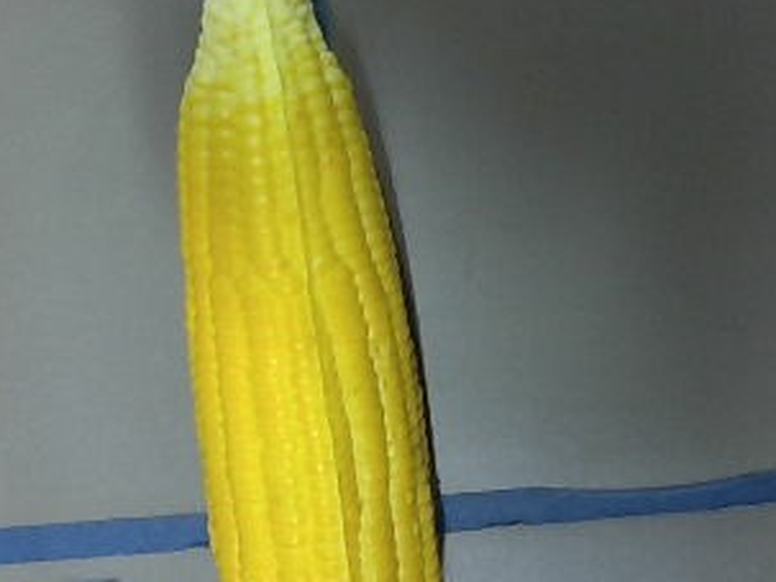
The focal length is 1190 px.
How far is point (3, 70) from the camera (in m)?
0.282
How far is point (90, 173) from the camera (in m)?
0.286
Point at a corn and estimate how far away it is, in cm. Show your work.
Location: (308, 406)
Opposite edges: (190, 360), (408, 333)
Size in pixels = sqrt((408 - 190)**2 + (360 - 333)**2) = 220 px
Real size ~ 4.8 cm
Depth = focal length * real size / size in pixels = 1190 * 4.8 / 220 = 26.0 cm
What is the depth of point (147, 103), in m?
0.283
